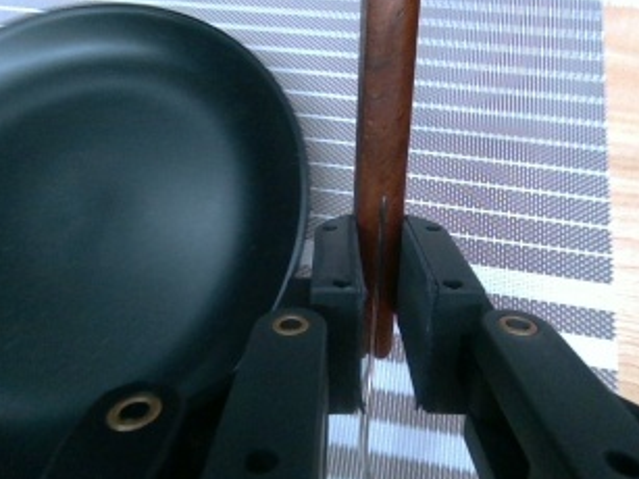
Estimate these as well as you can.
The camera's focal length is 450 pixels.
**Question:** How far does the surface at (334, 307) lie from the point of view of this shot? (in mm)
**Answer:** Depth: 78 mm.

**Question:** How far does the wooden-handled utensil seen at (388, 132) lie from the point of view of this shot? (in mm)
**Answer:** Depth: 90 mm.

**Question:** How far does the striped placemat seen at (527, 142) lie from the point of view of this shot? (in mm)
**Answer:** Depth: 203 mm.

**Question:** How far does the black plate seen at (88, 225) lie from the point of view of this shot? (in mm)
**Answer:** Depth: 208 mm.

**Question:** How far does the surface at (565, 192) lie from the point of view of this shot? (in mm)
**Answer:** Depth: 194 mm.

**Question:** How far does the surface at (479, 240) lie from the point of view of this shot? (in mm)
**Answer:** Depth: 192 mm.

